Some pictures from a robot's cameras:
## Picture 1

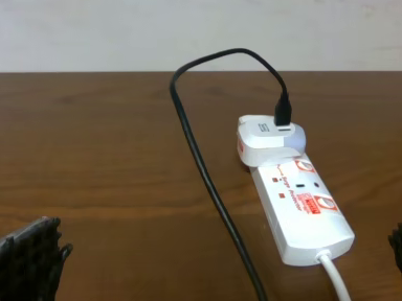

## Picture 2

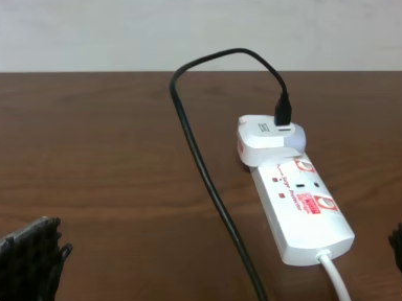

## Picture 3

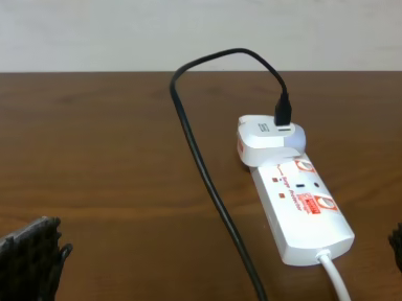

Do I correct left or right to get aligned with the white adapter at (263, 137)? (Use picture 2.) right
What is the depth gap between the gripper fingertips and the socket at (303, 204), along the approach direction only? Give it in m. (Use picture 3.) 0.176
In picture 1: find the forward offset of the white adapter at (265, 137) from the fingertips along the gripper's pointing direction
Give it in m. 0.235
